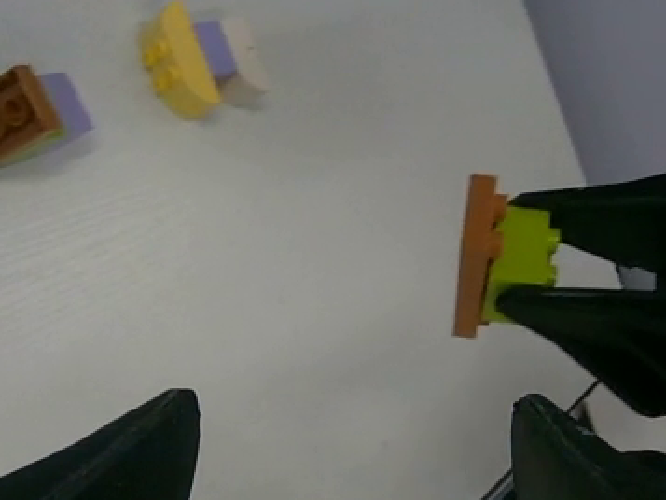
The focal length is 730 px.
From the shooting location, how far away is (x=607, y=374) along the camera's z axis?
258 millimetres

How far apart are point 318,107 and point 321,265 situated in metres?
0.115

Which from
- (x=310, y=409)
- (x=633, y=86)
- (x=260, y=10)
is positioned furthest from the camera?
(x=633, y=86)

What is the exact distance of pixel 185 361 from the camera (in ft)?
1.421

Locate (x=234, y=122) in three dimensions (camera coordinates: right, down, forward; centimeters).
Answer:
(-6.3, -8.1, 48.7)

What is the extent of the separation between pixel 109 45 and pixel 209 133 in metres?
0.076

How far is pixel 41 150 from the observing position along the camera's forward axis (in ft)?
1.308

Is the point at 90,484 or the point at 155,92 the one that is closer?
the point at 90,484

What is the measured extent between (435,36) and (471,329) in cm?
42.6

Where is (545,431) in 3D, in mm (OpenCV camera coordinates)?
(34, 29, 114)

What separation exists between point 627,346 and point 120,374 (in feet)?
0.908

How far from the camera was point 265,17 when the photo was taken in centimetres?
52.0

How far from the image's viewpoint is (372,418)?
1.680 ft

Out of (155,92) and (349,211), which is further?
(349,211)

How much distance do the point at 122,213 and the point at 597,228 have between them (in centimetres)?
27.2

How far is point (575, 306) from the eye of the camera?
0.771ft

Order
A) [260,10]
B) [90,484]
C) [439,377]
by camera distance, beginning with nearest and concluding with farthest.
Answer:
[90,484] → [260,10] → [439,377]

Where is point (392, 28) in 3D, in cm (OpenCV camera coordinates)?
(4.9, -17.5, 59.9)

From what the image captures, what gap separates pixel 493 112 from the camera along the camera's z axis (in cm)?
66.5

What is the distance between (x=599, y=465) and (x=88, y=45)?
1.336 feet

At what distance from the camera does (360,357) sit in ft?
1.693

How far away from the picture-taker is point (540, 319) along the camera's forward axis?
24.5 cm
